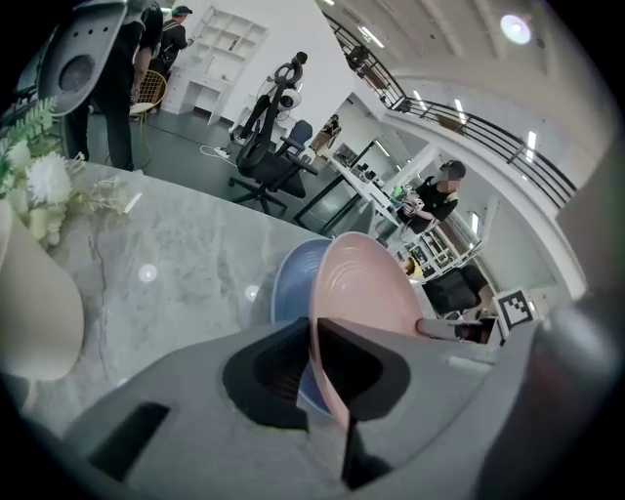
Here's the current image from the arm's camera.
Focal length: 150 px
Operator: Give me the range from the camera to the point at (x=325, y=131). I need it in feet. No need to be exact.
Robot: ~13 feet
Operator: Under 0.28 feet from the camera, the blue plate near (x=291, y=283)?
Robot: no
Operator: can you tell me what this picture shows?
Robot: a fisheye view from a gripper at a grey marble-look table with a pink dish and a blue dish, white flowers on the left, and people, desks and an office chair in a big room behind.
Operator: Work out how far the point at (x=237, y=194) is from the point at (x=241, y=270). I need it in feet. No need to be exact.
Robot: ~4 feet
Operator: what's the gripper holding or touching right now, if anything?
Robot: it's gripping the edge of a pink plate.
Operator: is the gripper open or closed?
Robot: mostly closed, pinching something thin
Operator: Distance, the point at (x=325, y=131) to the blue plate near (x=291, y=283), in feet? No need to be exact.
Robot: ~17 feet
